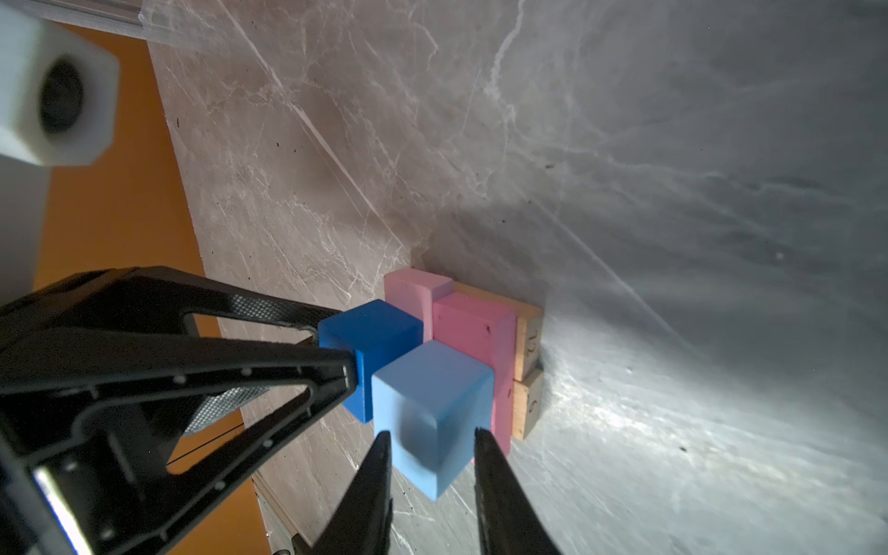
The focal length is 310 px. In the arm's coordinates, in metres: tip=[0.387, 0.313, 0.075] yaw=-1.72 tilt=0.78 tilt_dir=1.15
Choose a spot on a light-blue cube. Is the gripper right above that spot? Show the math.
Light-blue cube: at (433, 379)
Going straight down, the gripper lands at: (430, 447)
Offset right in the picture ≈ -0.007 m
Offset up in the picture ≈ 0.015 m
Picture right, in the arm's axes = (cos(yaw), sin(yaw)) = (cos(-1.72), sin(-1.72)) = (-0.149, -0.989)
Picture up, in the arm's axes = (-sin(yaw), cos(yaw)) = (0.989, -0.149)
Move = offset right · picture right + offset up · picture up = -0.007 · (-0.149, -0.989) + 0.015 · (0.989, -0.149) = (0.016, 0.005) m
New position = tip + move = (0.387, 0.313) + (0.016, 0.005) = (0.403, 0.318) m
Distance to move = √(0.016² + 0.005²) = 0.017 m
Lined up (within 0.02 m)? 0.017 < 0.02, so yes
